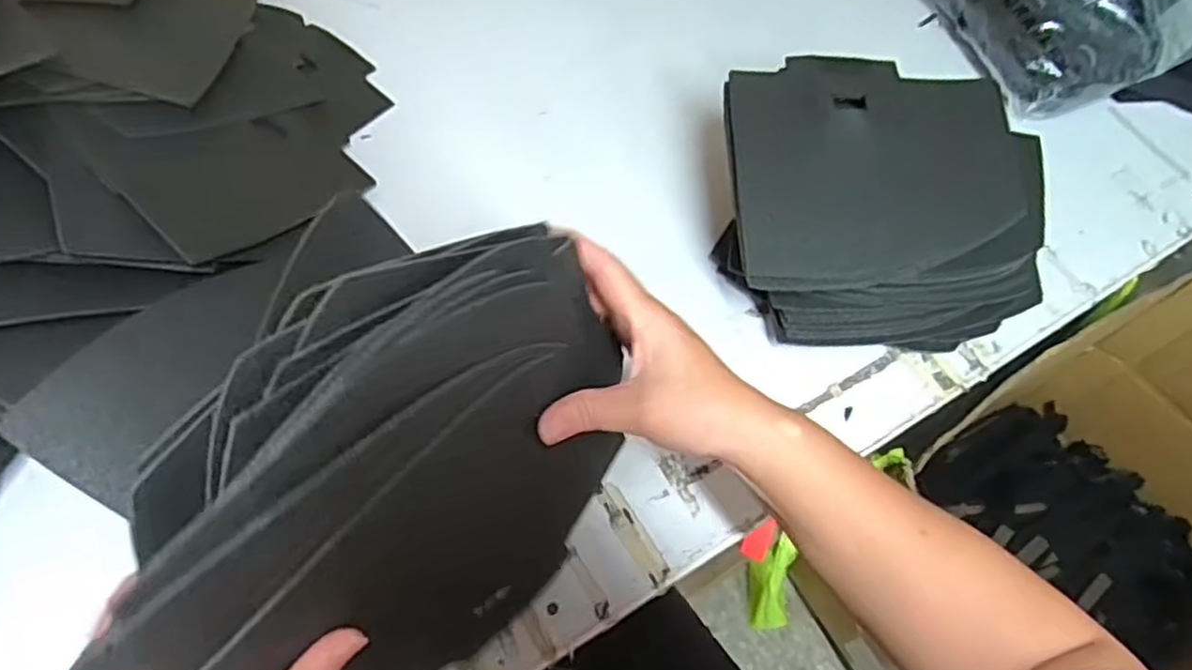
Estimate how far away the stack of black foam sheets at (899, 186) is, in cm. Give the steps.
Endpoints: (712, 247), (1043, 245)
Real span ≈ 27.1 cm
Apparent span = sqrt((1043 - 712)^2 + (247 - 245)^2) = 331 px
Focal length ≈ 730 px
Depth = focal length * real span / apparent span = 730 * 27.1 / 331 = 59.8 cm
